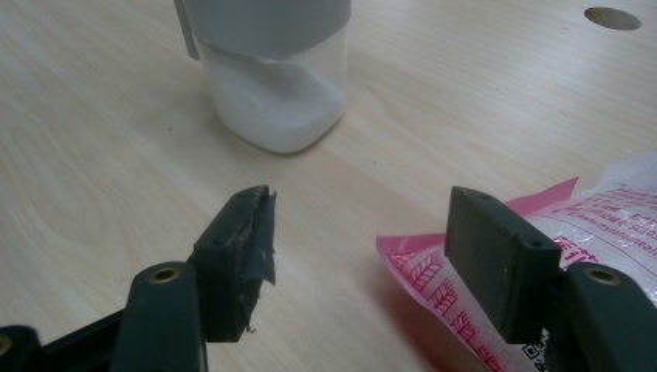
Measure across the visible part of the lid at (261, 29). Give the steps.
Real size ≈ 7.4 cm
Opposite edges: (192, 29), (340, 29)
Size in pixels = 340 − 192 = 148 px
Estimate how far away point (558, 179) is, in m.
0.20
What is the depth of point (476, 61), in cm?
28.4
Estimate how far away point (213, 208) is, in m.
0.19
